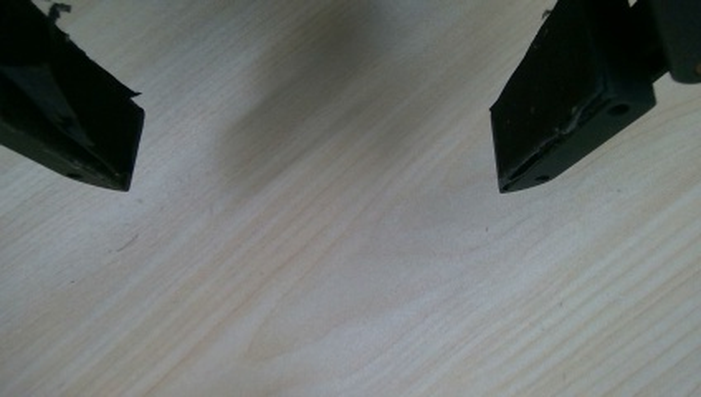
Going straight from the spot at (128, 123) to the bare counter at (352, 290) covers 3.4 inches.
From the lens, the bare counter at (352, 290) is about 5.1 inches away.
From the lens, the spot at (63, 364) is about 5.0 inches away.
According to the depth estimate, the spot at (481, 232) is 5.1 inches from the camera.
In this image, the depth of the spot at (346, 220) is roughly 5.1 inches.
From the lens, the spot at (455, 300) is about 5.2 inches away.
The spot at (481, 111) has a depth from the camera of 5.1 inches.
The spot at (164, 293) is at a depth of 5.0 inches.
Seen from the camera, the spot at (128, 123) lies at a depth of 3.3 inches.
